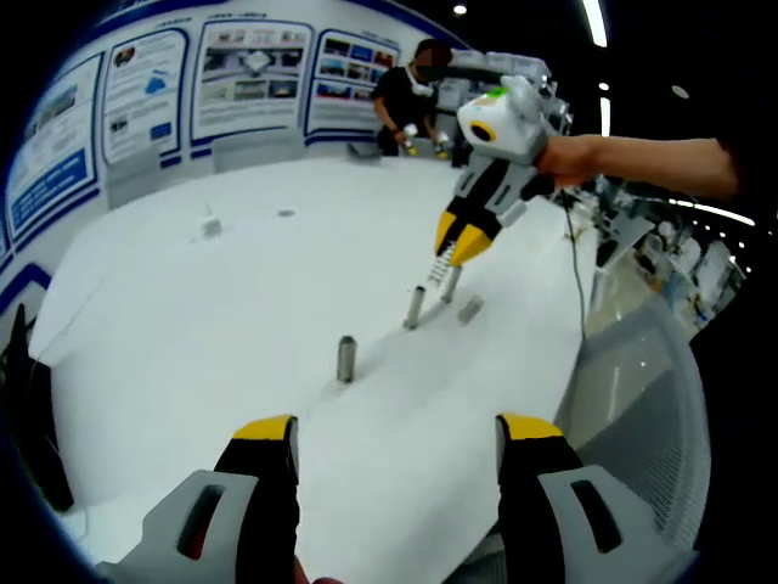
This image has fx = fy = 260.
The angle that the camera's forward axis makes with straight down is 52 degrees.
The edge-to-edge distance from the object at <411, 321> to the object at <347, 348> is 9 centimetres.
